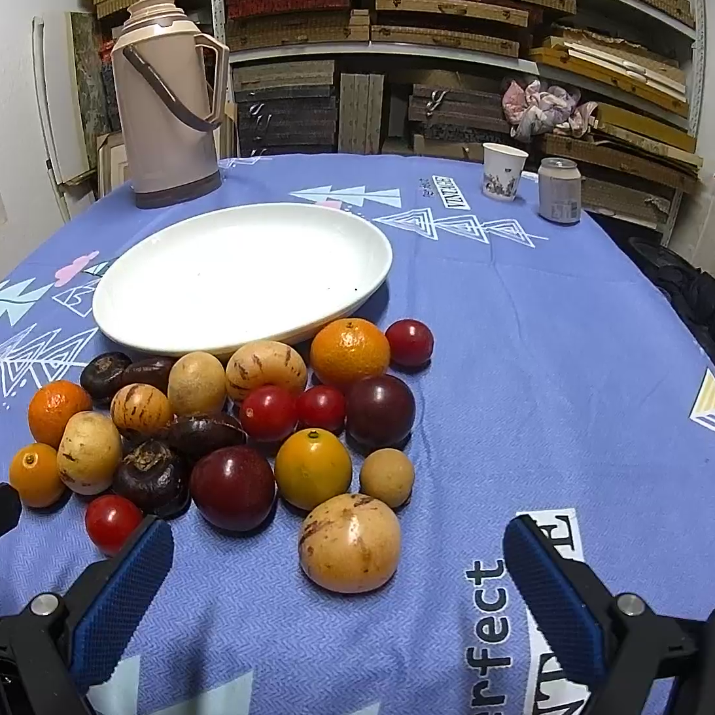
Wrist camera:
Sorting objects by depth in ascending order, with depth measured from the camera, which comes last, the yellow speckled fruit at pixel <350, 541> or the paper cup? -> the paper cup
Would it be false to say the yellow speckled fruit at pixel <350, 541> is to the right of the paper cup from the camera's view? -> yes
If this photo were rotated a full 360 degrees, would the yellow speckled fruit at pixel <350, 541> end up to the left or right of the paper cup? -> left
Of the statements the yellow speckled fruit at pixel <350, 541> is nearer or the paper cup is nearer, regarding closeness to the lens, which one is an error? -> the paper cup is nearer
